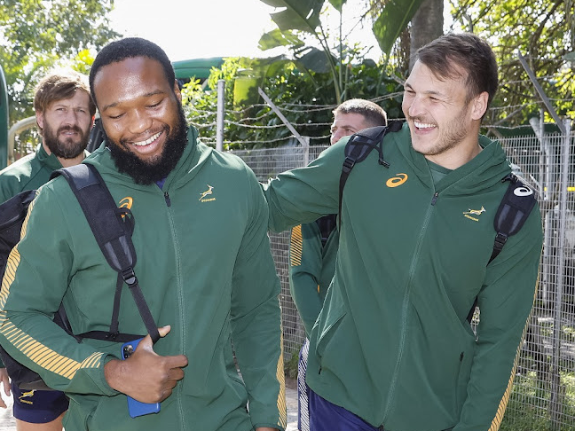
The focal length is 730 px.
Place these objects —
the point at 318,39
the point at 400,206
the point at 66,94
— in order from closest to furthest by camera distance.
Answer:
the point at 400,206 → the point at 66,94 → the point at 318,39

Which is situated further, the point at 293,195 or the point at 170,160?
the point at 293,195

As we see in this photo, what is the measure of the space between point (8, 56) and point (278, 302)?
3194 centimetres

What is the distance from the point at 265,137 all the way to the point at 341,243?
666 centimetres

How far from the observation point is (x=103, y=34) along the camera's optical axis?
3579cm

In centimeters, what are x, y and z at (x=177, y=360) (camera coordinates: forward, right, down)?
(216, -32, 43)

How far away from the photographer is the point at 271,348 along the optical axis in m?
2.65

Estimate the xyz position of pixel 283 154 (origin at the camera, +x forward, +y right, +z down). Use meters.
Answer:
(7.95, -0.04, -0.66)

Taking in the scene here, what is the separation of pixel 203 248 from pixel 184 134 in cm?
45

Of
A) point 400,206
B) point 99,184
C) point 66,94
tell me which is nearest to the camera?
point 99,184

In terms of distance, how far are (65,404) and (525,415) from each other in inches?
155

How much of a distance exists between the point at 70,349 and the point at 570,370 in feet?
15.6

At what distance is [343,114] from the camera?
456cm

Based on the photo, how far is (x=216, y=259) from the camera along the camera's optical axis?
242cm

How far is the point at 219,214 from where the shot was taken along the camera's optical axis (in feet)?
8.06

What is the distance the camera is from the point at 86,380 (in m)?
2.16

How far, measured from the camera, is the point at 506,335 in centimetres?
282

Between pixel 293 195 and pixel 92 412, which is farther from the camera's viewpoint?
pixel 293 195

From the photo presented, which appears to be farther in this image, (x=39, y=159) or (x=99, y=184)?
(x=39, y=159)

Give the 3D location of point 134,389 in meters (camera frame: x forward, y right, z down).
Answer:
(2.14, -0.45, 0.51)

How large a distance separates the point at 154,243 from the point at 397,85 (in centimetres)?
743

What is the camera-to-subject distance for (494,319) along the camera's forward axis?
2.84 meters

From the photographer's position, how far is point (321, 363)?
3.02 meters
